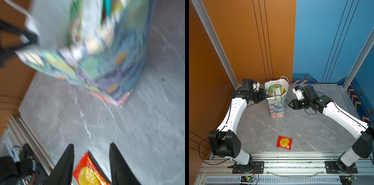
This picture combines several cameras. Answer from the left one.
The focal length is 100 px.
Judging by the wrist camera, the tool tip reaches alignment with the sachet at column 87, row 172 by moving down.
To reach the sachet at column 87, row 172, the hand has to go left.
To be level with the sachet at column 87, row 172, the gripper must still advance 114 millimetres.
